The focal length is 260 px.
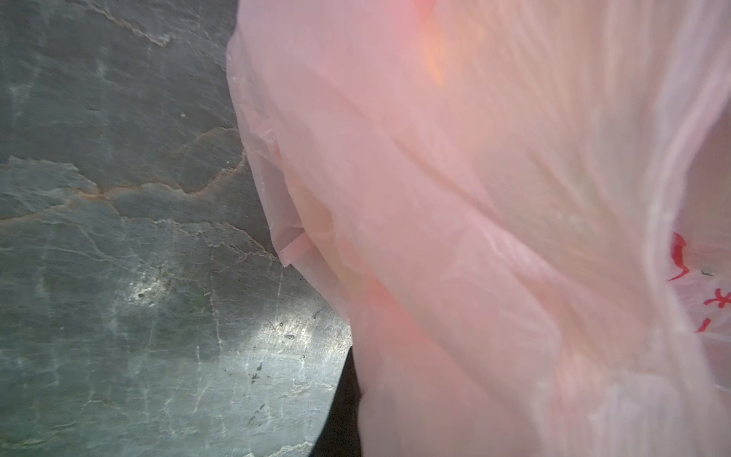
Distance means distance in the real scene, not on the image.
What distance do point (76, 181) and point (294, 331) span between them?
11.3 centimetres

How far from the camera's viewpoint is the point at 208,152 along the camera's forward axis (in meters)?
0.12

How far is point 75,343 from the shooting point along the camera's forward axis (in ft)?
0.35

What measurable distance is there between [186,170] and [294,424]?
0.14 m

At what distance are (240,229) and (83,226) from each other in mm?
59

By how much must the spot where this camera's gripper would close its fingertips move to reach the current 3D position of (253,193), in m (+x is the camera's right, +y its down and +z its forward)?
(-0.055, -0.062, 0.034)

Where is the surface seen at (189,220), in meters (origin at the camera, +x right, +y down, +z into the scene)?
(-0.082, 0.001, 0.119)

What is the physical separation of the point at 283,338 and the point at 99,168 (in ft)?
0.36

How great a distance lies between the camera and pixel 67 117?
0.10 meters

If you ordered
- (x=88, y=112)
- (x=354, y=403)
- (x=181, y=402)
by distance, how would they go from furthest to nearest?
(x=181, y=402)
(x=88, y=112)
(x=354, y=403)

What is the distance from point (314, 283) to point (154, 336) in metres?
0.07

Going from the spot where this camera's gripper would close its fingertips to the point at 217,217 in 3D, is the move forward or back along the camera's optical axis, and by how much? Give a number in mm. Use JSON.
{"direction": "forward", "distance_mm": 29}

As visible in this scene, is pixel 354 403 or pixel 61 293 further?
pixel 61 293

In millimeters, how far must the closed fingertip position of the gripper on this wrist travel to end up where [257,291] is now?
69

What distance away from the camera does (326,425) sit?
0.07 meters

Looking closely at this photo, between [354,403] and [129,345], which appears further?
[129,345]

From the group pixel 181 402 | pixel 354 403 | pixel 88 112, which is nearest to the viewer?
pixel 354 403

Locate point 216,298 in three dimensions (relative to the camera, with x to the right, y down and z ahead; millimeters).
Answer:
(-73, 37, 126)

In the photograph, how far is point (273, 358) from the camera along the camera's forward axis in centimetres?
13.8

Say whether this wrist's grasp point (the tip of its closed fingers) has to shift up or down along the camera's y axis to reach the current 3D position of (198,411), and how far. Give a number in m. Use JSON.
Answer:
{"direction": "down", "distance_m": 0.039}

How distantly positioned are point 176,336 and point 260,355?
4.0cm

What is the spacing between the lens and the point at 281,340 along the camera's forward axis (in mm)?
139

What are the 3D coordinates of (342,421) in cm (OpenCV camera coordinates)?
(-0.6, 5.0, 6.7)

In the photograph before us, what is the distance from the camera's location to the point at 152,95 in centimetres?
11.0

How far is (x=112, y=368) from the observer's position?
0.11m

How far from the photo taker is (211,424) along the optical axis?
5.08 inches

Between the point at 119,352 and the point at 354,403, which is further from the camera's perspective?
the point at 119,352
